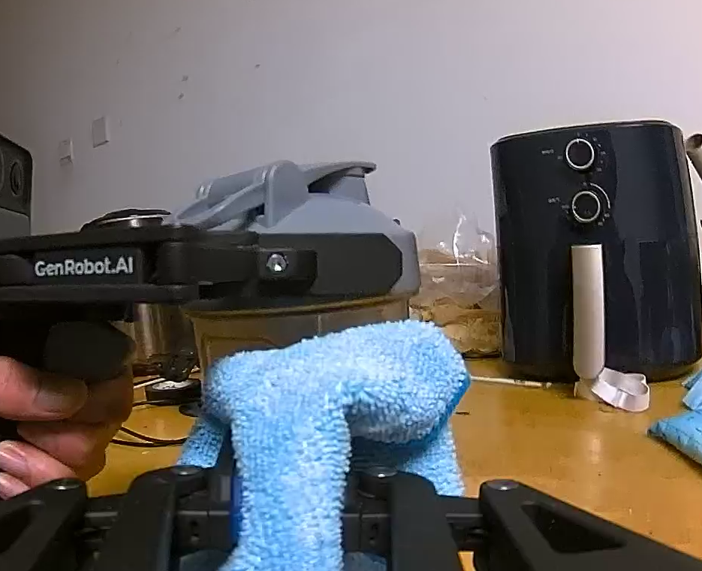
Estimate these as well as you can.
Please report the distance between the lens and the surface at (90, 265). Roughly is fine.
5 inches
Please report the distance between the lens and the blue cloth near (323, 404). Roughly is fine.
4 inches
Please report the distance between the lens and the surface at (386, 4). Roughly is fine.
46 inches
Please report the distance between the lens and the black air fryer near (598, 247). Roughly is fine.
21 inches
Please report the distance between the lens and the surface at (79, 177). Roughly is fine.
69 inches
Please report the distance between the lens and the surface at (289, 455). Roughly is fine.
4 inches
